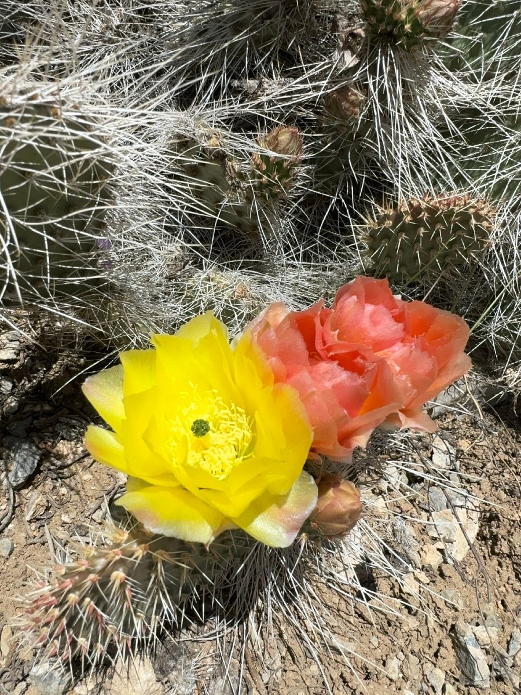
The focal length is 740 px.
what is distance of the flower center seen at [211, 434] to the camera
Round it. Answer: ~24 centimeters
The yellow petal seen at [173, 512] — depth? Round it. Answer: ~22 centimeters
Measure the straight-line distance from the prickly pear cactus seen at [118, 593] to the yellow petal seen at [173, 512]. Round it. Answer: ~4 centimeters
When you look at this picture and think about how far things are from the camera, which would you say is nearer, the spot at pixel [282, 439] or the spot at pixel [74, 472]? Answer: the spot at pixel [282, 439]
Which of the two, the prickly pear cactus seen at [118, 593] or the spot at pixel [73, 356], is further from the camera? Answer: the spot at pixel [73, 356]
